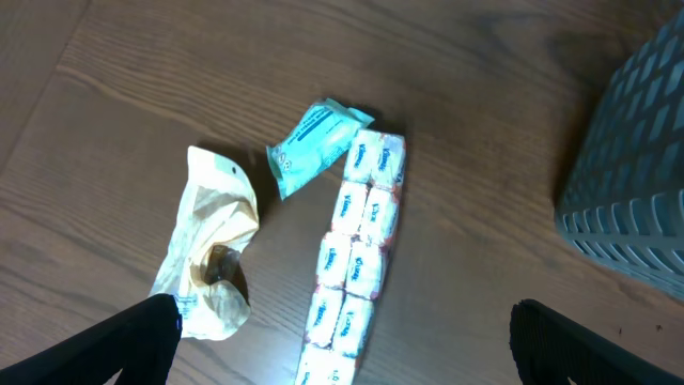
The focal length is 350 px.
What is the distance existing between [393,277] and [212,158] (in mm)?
250

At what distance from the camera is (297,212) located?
417 mm

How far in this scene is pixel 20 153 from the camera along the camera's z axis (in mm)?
464

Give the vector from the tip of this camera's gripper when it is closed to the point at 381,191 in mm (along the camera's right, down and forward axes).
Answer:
(37, -34, 245)

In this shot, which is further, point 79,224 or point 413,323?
point 79,224

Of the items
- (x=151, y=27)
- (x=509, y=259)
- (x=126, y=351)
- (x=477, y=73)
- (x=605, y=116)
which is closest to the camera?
(x=126, y=351)

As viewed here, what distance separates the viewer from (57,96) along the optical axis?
1.547 feet

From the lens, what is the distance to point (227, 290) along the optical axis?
37.8 centimetres

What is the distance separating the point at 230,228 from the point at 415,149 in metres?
0.229

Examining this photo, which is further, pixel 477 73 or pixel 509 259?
pixel 477 73

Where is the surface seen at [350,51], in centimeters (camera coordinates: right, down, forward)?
(0.7, -17.9, 44.1)

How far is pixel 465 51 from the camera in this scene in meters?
0.427

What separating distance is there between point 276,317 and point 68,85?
1.393ft

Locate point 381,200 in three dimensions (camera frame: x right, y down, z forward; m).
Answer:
(0.036, 0.008, 0.340)

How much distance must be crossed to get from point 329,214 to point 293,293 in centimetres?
10.1

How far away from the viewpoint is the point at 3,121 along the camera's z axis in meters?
0.474

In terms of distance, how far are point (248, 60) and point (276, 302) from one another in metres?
0.308

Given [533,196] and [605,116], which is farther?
[533,196]

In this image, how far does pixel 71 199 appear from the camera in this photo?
0.447m

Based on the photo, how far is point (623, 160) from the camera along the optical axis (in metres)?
0.259

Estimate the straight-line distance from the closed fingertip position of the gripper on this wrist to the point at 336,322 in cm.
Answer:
24.9

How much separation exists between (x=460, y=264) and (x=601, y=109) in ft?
0.719

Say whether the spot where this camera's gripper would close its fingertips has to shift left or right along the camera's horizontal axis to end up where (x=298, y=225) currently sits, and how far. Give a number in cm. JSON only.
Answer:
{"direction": "left", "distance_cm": 5.3}

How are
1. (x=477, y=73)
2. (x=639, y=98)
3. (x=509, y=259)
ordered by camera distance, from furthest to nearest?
1. (x=477, y=73)
2. (x=509, y=259)
3. (x=639, y=98)

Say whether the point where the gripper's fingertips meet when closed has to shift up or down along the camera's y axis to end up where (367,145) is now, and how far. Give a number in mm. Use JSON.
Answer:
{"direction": "up", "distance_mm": 80}

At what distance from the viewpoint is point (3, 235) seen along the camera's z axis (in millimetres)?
449

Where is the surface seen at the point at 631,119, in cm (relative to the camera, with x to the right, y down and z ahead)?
(22.9, -5.9, 27.4)
